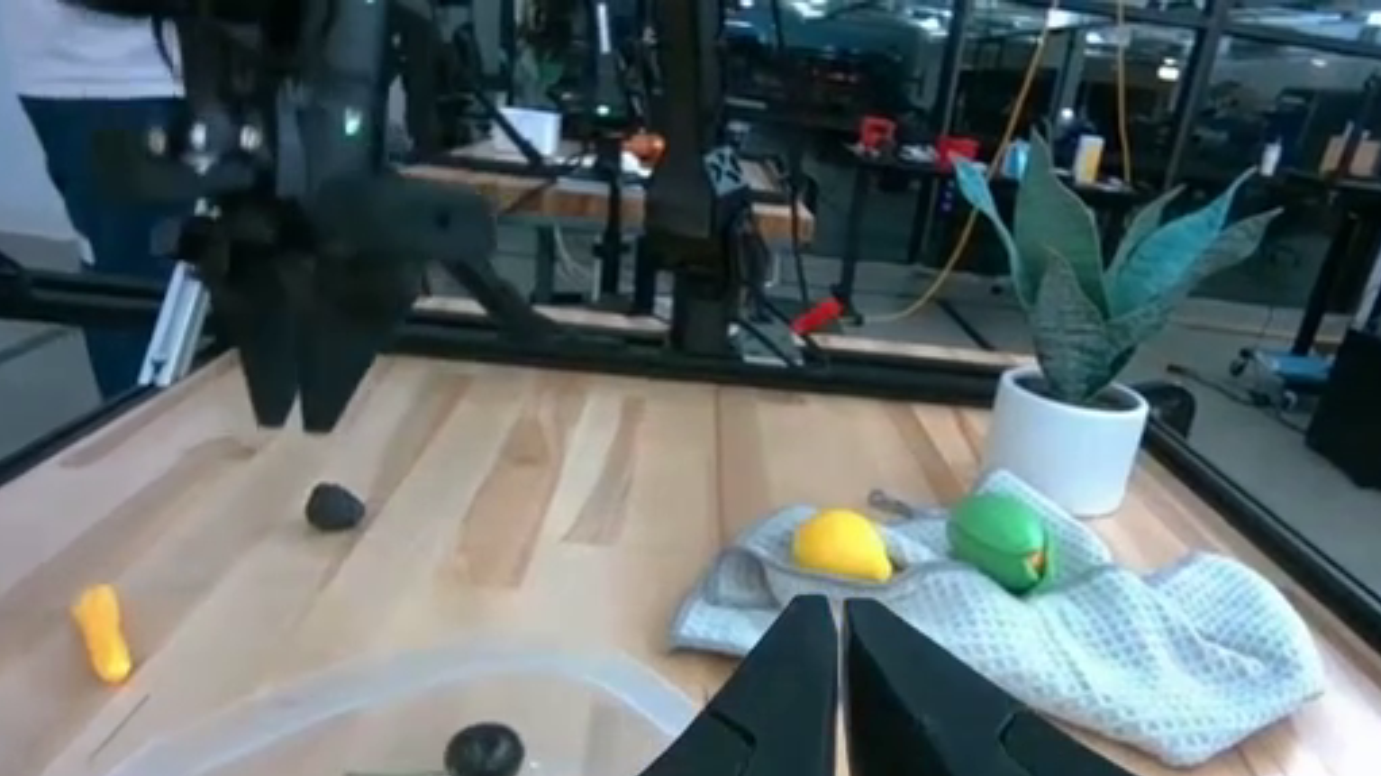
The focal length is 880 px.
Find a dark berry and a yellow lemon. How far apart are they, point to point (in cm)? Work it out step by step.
Dark berry: at (487, 753), depth ≈ 28.9 cm
Yellow lemon: at (836, 544), depth ≈ 43.0 cm
Gap in the image plane ≈ 13.8 cm
Depth gap = 43.0 − 28.9 = 14.1 cm
Straight-line distance = √(gap in the image plane² + depth gap²) = √(13.8² + 14.1²) = 19.7 cm
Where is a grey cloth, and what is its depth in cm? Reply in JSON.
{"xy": [1166, 658], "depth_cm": 40.2}
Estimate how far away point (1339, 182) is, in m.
3.670
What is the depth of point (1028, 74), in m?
4.382
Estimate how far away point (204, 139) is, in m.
0.343
